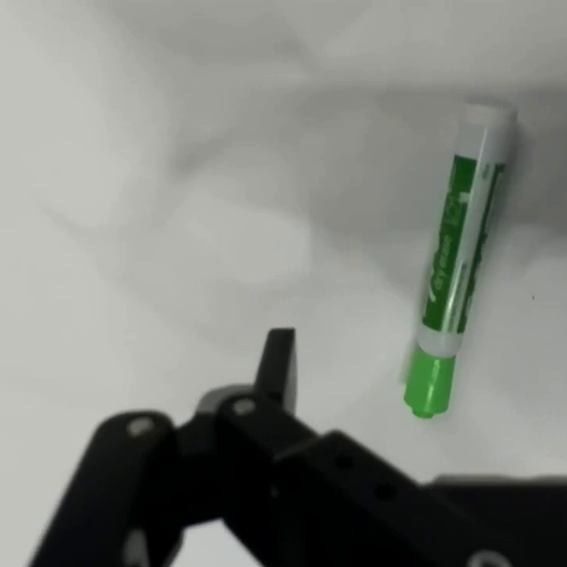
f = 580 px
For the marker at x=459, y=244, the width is 18 millimeters.
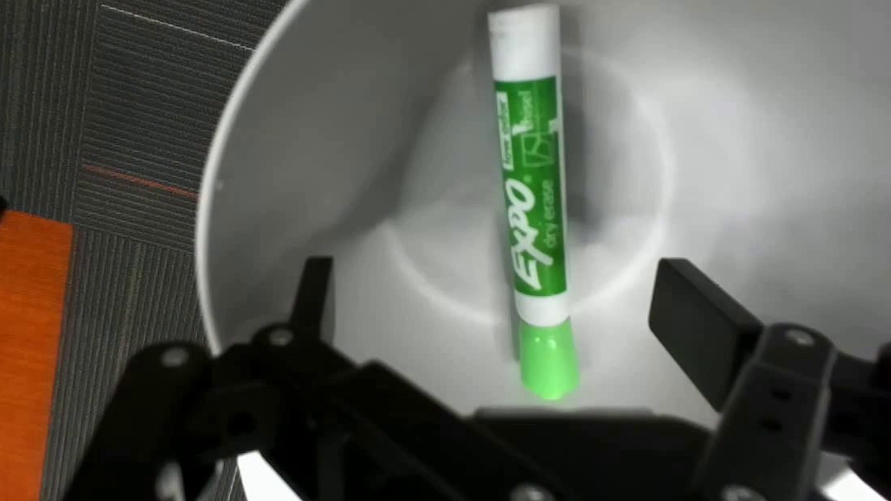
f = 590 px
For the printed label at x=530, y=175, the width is 15 millimeters.
